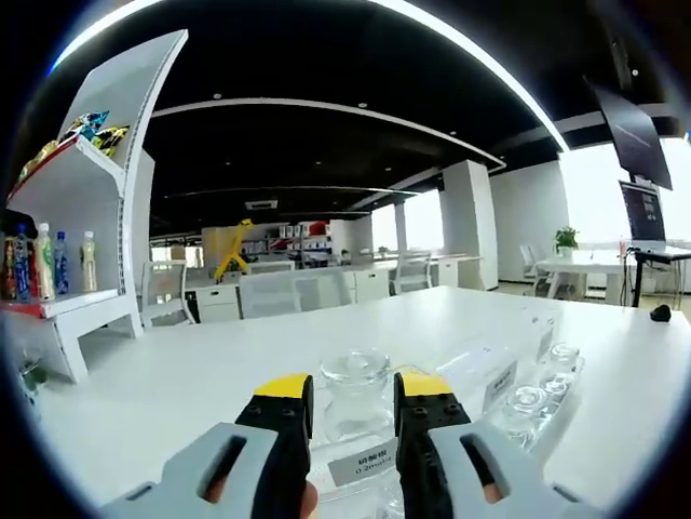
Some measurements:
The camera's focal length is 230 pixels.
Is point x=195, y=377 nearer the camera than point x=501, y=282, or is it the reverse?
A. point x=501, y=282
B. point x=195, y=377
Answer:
B.
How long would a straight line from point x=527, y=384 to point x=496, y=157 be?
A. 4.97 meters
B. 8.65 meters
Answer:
A.
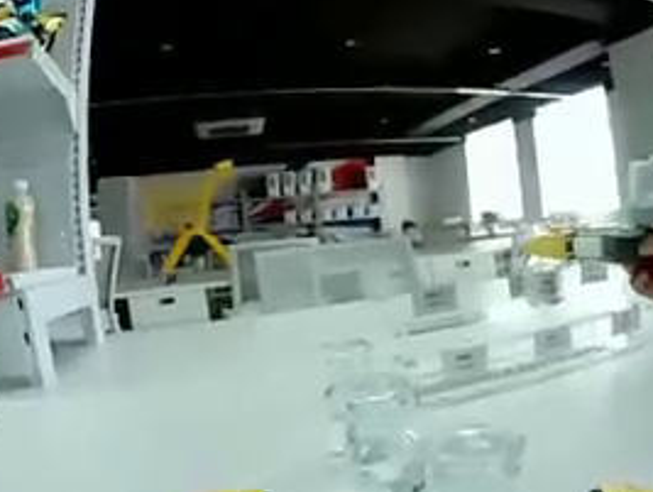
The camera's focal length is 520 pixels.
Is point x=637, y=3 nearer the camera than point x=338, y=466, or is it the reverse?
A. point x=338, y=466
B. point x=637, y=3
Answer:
A.
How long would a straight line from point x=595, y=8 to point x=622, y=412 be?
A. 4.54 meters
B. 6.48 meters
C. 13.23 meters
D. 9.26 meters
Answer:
A.
